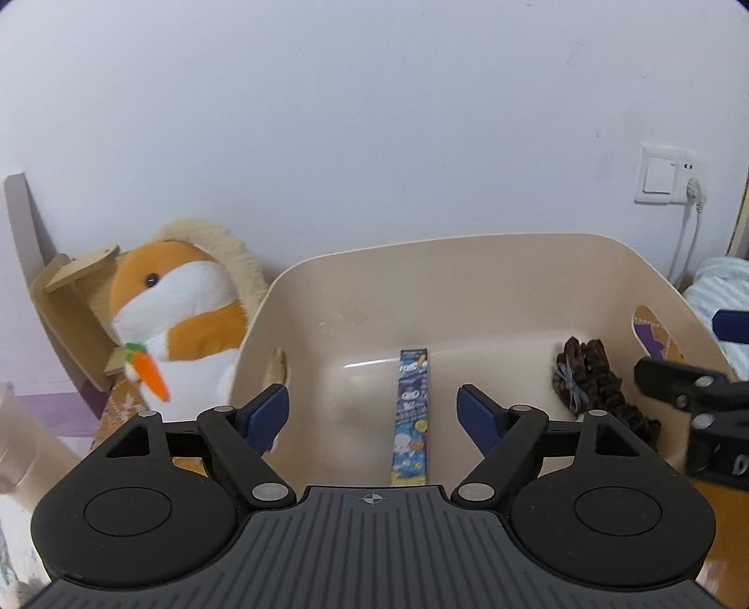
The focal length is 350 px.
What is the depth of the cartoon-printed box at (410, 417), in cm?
26.2
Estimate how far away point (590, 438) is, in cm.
7.4
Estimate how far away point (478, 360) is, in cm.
31.7
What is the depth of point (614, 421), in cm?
8.0
